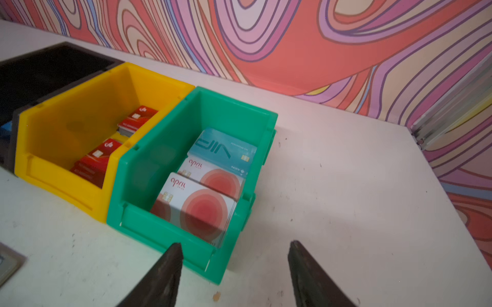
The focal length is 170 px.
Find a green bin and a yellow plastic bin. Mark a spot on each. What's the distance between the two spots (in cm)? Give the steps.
Green bin: at (156, 157), depth ≈ 18.6 cm
Yellow plastic bin: at (69, 124), depth ≈ 20.5 cm
Gap in the image plane ≈ 11.9 cm
Depth gap = 20.5 − 18.6 = 1.9 cm
Distance = √(gap in the image plane² + depth gap²) = √(11.9² + 1.9²) = 12.1 cm
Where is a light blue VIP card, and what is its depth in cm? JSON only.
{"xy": [219, 148], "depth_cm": 24.7}
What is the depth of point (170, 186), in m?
0.206
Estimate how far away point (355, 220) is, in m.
0.231
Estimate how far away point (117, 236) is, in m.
0.187
